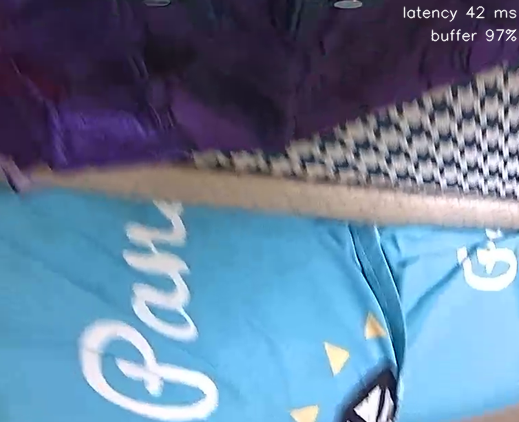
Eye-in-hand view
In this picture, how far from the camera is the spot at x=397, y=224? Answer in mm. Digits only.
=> 370
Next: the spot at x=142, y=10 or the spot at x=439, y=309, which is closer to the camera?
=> spot at x=142, y=10
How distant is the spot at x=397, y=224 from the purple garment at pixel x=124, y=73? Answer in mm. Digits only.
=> 237
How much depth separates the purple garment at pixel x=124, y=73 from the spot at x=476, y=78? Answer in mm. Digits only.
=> 51
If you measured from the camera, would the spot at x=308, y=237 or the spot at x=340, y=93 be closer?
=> spot at x=340, y=93
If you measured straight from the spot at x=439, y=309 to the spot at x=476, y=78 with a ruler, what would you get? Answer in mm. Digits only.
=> 195
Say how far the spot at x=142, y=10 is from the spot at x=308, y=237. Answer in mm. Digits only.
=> 201
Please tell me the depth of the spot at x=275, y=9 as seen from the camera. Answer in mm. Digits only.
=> 188
